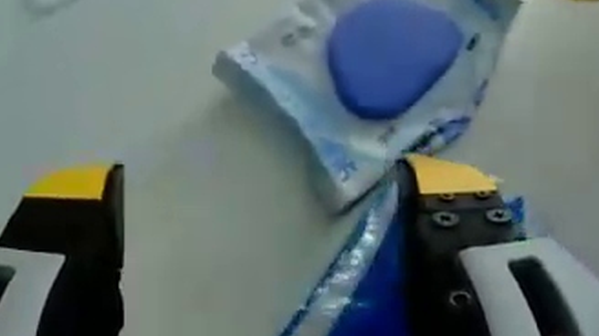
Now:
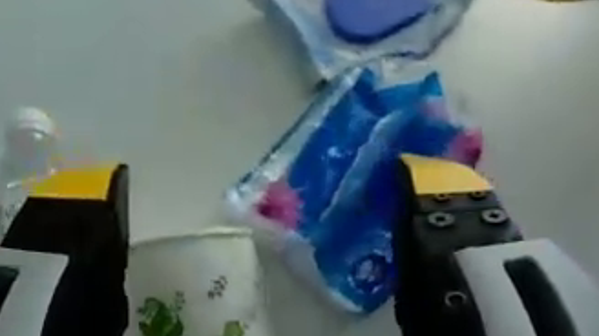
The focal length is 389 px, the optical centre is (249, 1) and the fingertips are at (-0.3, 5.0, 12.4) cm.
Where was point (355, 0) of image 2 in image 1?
[366, 49]
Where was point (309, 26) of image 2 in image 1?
[308, 105]
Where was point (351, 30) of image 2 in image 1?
[368, 101]
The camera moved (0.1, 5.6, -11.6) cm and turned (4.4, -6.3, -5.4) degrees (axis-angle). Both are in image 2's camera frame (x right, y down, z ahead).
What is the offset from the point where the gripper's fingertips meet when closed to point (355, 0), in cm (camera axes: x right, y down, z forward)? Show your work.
Same point in image 1: (366, 49)
Lens distortion: small
With the camera's turn undone = (366, 49) rotated by (-4.4, 6.3, 5.4) degrees = (410, 96)
Disparity in y = 96 - 0 = 96 px
Pixels from centre = 96 - 1 = 95 px
Depth = (focal length × move down - pixels from centre × move ahead) / disparity = (389 × 5.6 - 95 × (-11.6)) / 96 = (2178.4 - (-1102)) / 96 = 3280.4 / 96 = 34.2 cm
Right of the camera ≈ 9.5 cm
Down from the camera ≈ 0.0 cm
From the fingertips = (right, down, depth) - fingertips = (9.5, 0.0, 34.2) - (-0.3, 5.0, 12.4) = (9.8, -5.0, 21.8) cm
Is that point where the fingertips would close? no
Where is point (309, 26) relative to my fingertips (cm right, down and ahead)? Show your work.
Same point in image 1: (308, 105)
Lens distortion: small
With the camera's turn undone = (308, 105) rotated by (-4.4, 6.3, 5.4) degrees = (343, 148)
Disparity in y = 148 - 26 = 122 px
Pixels from centre = 148 - 1 = 147 px
Depth = (focal length × move down - pixels from centre × move ahead) / disparity = (389 × 5.6 - 147 × (-11.6)) / 122 = (2178.4 - (-1705.2)) / 122 = 3883.6 / 122 = 31.8 cm
Right of the camera = (x - centre x) × depth / focal length = (309 - 249) × 31.8 / 389 = 4.9 cm
Down from the camera = (y - centre y) × depth / focal length = (26 - 1) × 31.8 / 389 = 2.0 cm
From the fingertips = (right, down, depth) - fingertips = (4.9, 2.0, 31.8) - (-0.3, 5.0, 12.4) = (5.2, -3.0, 19.4) cm
Is that point where the fingertips would close? no
